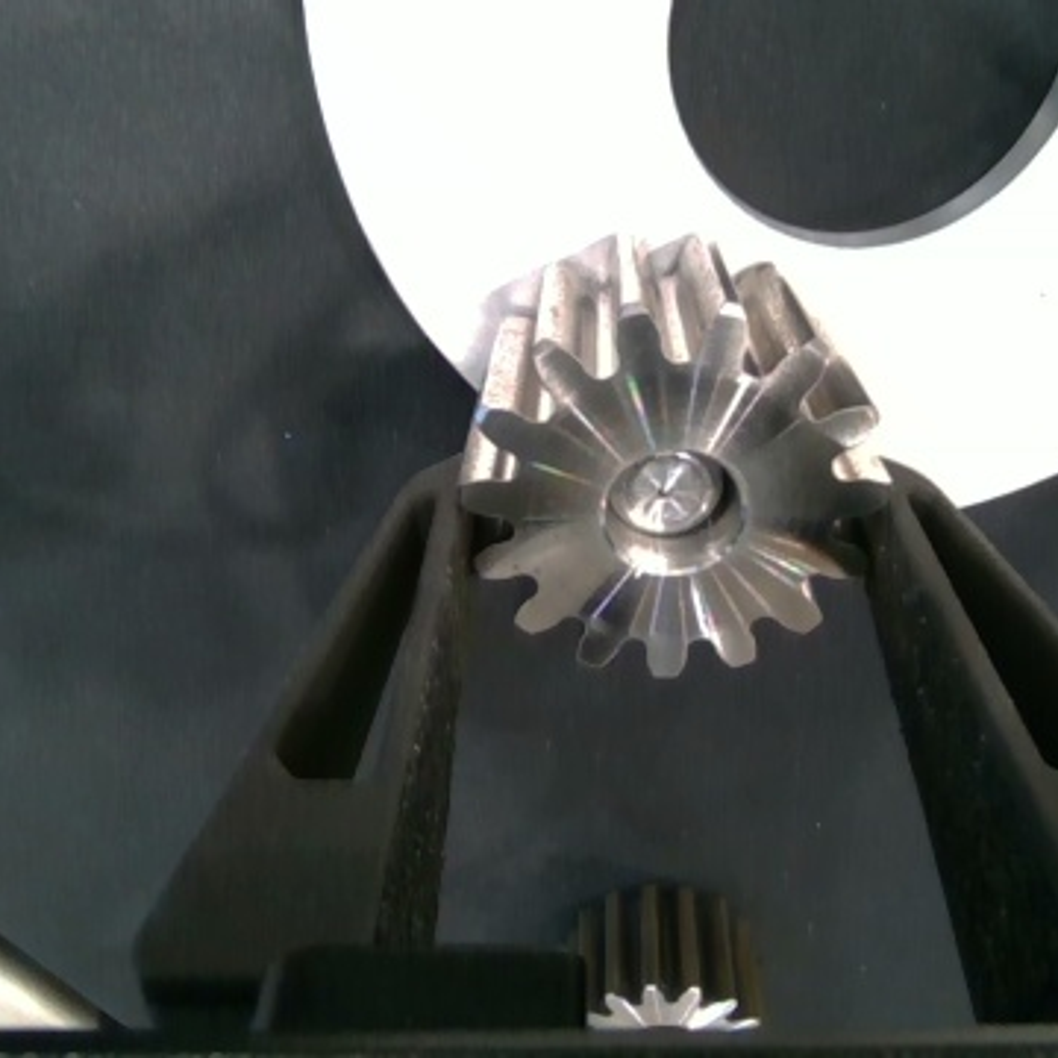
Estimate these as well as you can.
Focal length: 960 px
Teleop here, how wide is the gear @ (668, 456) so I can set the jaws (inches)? about 1.8 inches
